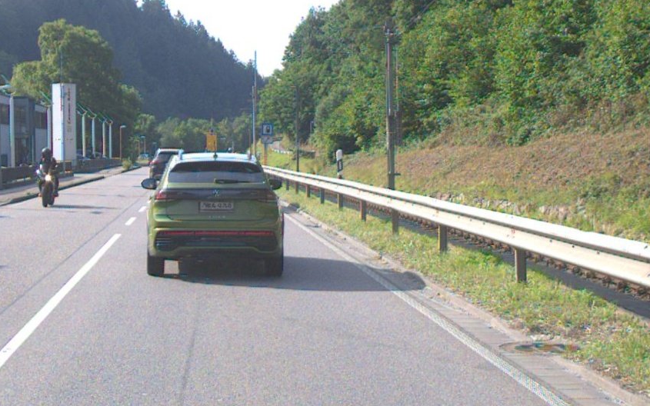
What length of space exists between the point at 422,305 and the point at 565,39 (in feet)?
130

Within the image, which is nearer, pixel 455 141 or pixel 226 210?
pixel 226 210

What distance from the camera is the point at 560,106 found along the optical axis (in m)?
50.1

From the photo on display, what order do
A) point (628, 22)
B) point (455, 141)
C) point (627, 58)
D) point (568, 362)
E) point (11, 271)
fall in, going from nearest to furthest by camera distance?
point (568, 362), point (11, 271), point (628, 22), point (627, 58), point (455, 141)

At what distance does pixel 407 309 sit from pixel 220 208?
2.93 m

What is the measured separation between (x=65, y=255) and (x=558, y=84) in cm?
3327

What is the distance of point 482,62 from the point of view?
6679 centimetres

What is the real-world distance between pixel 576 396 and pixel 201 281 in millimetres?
7505

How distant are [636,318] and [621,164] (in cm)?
2580

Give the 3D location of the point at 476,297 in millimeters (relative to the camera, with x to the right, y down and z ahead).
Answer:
(1512, 909, 12739)

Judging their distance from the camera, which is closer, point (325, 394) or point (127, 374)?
point (325, 394)

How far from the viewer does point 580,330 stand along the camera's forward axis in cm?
1080

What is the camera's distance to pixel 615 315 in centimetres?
1094

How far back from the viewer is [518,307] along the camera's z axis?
1174 centimetres

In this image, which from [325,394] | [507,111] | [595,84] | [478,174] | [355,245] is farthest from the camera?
[507,111]

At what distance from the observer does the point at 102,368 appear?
8.90 metres

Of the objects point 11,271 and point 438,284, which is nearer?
point 438,284

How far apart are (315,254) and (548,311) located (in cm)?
822

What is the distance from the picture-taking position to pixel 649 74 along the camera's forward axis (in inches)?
1602

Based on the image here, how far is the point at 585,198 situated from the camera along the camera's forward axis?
33553mm

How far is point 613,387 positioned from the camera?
847cm

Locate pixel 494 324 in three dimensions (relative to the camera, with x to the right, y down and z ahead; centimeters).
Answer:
(153, 106, 1154)

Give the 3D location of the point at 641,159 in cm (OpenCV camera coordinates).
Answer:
(847, -113, 3424)
